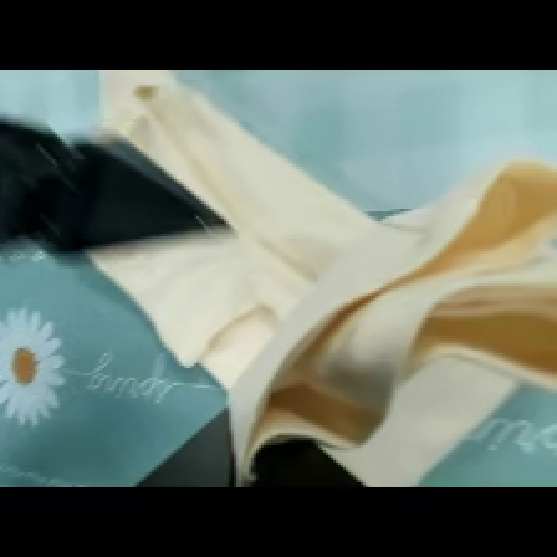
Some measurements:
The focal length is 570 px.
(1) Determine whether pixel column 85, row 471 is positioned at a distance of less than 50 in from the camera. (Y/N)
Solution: Y
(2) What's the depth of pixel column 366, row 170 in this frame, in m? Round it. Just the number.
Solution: 0.41
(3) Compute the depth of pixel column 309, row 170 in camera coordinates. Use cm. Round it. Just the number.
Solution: 43
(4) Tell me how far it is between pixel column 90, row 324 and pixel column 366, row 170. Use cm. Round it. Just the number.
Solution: 30
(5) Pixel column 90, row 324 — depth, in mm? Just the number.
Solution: 553
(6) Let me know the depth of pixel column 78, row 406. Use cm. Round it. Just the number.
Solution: 56
